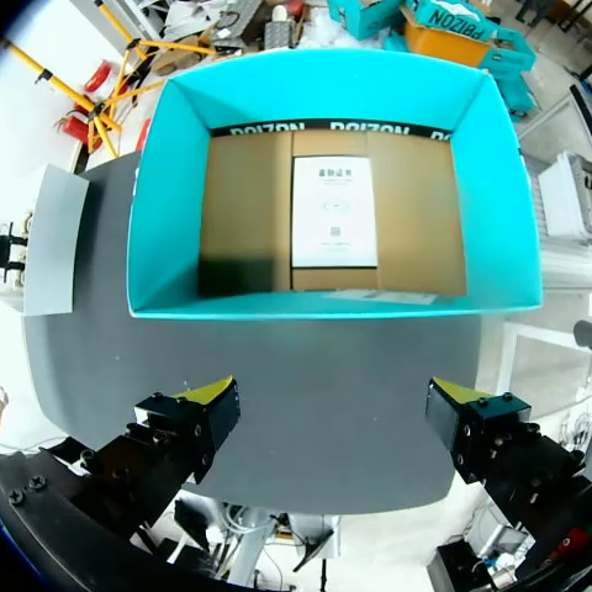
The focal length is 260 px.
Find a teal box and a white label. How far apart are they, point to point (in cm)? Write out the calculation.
Teal box: at (206, 101), depth ≈ 25.2 cm
White label: at (332, 185), depth ≈ 34.8 cm
Difference in the image plane ≈ 20.3 cm
Depth difference = 34.8 - 25.2 = 9.6 cm
Straight-line distance = √(difference in the image plane² + depth difference²) = √(20.3² + 9.6²) = 22.5 cm
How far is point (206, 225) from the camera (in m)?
0.343
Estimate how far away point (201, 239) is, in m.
0.343
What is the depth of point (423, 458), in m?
0.357
